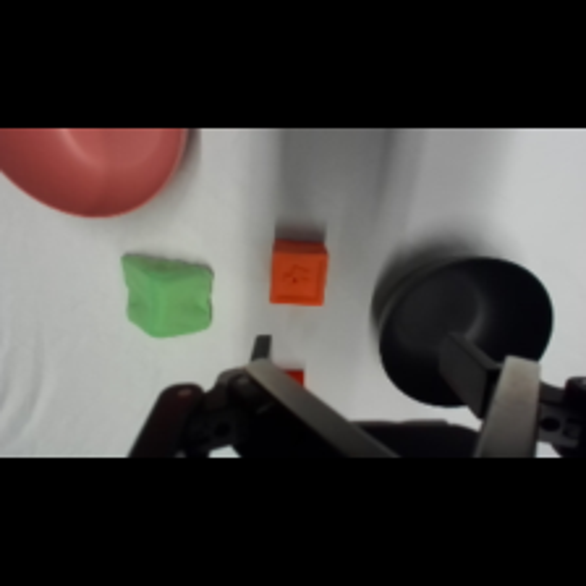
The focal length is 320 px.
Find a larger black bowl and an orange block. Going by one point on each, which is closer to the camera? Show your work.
Larger black bowl: at (498, 307), depth ≈ 36.8 cm
Orange block: at (299, 270), depth ≈ 31.3 cm
Comparison: 31.3 < 36.8
Answer: orange block
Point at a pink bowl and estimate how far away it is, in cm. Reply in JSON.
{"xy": [77, 171], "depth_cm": 30.7}
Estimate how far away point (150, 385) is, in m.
0.420
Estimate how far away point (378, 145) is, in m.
0.318
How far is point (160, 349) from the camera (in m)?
0.400
